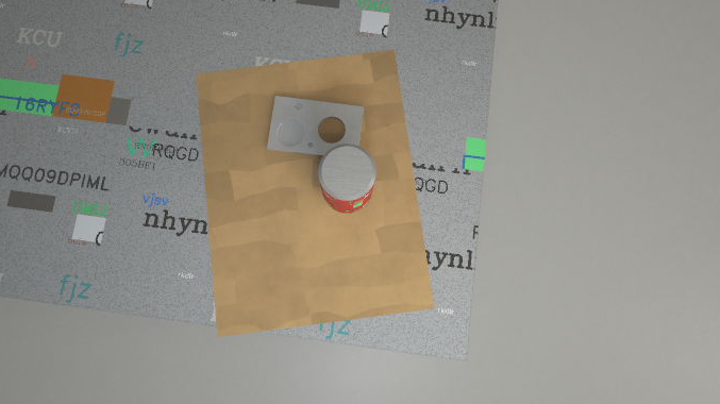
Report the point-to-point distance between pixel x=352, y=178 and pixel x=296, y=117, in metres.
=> 0.17 meters
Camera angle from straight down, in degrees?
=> 8 deg
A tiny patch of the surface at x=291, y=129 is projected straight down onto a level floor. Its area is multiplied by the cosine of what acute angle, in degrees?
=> 0 deg
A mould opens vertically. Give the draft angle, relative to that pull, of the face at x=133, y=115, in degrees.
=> 90 deg
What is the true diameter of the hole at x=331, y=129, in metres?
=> 0.04 meters
